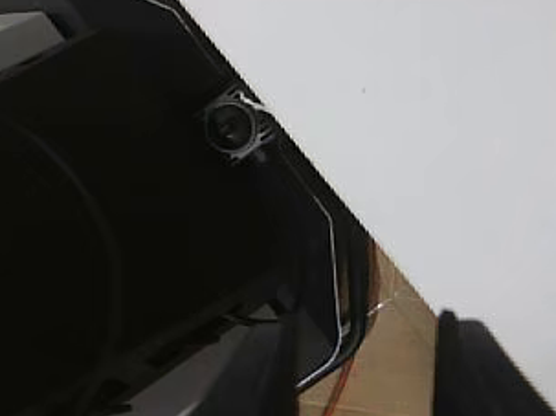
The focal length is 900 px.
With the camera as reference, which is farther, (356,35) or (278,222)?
(278,222)

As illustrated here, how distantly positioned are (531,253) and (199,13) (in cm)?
12.8

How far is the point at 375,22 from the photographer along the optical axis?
27.4 centimetres

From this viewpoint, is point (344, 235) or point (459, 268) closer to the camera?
point (459, 268)

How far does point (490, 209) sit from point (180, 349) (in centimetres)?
57.0

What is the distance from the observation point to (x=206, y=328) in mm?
837

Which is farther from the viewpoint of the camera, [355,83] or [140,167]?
[140,167]

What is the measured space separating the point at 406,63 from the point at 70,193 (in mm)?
544

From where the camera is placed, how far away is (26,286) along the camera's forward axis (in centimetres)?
68.2

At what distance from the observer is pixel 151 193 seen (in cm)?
86.1

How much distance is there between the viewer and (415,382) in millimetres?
1151

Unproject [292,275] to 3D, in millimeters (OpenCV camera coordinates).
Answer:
(16, 73, 968)

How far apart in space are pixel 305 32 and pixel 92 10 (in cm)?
76.1

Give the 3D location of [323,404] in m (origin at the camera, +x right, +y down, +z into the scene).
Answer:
(0.061, 0.259, 1.194)

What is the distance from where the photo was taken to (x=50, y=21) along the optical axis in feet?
3.32

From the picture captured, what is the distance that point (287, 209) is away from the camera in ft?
3.15

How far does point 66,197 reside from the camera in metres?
0.77

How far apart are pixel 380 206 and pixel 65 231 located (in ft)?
1.64

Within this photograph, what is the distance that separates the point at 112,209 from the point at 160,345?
131mm

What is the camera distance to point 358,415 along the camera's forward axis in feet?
3.88

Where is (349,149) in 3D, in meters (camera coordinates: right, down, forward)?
(0.022, -0.019, 0.282)
